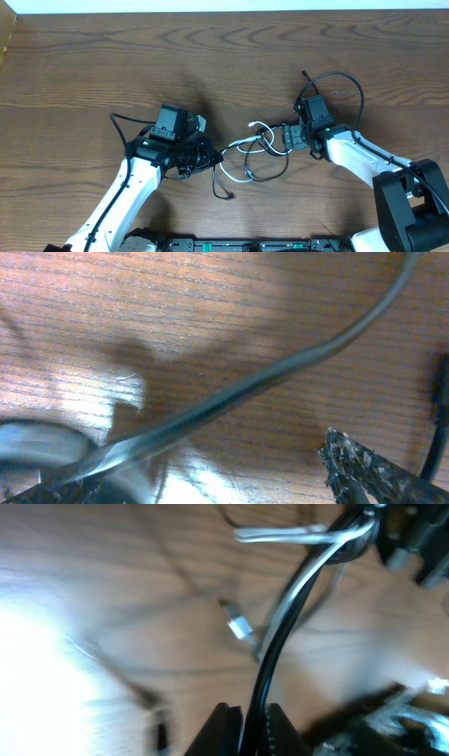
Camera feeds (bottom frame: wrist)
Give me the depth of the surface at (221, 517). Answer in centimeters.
18.4 cm
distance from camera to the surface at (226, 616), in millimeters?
219 mm
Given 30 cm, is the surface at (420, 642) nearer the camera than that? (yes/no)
No
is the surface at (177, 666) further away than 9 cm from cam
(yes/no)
Yes
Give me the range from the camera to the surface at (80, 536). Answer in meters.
0.145 m
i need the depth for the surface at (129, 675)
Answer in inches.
7.7 in
